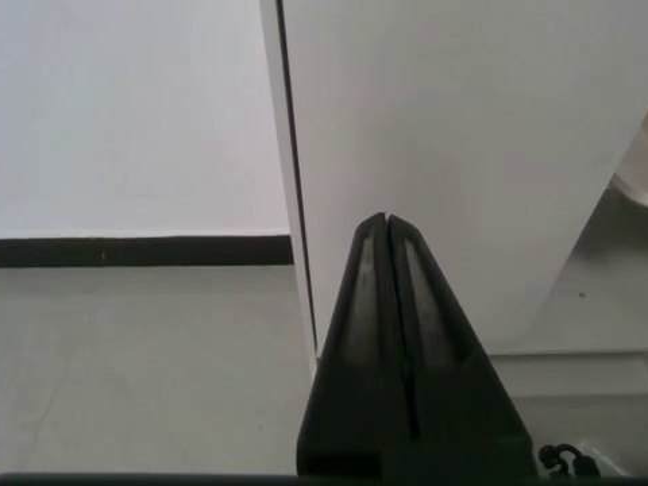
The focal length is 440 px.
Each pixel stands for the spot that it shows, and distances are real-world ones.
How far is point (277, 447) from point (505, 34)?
0.556 m

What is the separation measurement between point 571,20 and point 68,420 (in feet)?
2.434

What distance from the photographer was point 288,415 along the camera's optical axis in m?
0.632

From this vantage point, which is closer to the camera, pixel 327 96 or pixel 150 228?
pixel 327 96

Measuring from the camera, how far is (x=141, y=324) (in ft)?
2.436

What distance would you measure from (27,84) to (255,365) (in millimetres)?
485

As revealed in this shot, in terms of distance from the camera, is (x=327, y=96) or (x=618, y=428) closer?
(x=327, y=96)

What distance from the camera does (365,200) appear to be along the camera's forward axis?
345 mm

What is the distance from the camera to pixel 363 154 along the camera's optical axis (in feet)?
1.030

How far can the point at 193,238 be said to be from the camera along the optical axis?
2.522 feet

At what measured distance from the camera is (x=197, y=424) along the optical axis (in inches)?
24.74

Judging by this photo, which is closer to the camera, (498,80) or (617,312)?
(498,80)

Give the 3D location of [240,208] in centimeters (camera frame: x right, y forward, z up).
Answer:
(-13.3, 72.5, 5.5)

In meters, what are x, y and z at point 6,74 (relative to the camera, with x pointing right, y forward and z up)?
(-0.399, 0.584, 0.211)

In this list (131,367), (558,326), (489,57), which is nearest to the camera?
(489,57)

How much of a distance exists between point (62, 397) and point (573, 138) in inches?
28.61

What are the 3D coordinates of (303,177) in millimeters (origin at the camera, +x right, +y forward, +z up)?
(-15, 327, 48)

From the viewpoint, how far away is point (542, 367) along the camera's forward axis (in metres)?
0.633

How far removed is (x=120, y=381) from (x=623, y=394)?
0.740m

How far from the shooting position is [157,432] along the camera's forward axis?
624 mm

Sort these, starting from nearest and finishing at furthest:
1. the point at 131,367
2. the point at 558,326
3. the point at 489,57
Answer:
the point at 489,57
the point at 558,326
the point at 131,367

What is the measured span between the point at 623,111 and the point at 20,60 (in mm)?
653

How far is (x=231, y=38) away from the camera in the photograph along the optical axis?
21.10 inches
